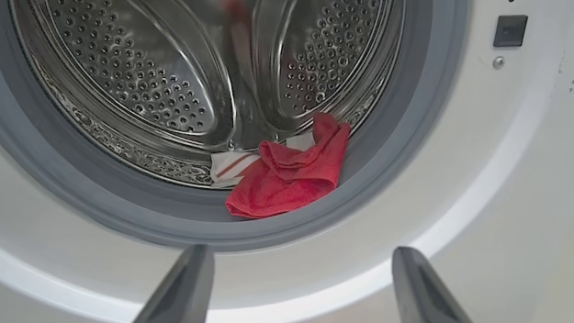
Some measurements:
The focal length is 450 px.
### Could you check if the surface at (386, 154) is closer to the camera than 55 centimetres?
yes

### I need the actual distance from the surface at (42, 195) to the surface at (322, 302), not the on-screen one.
about 213 millimetres

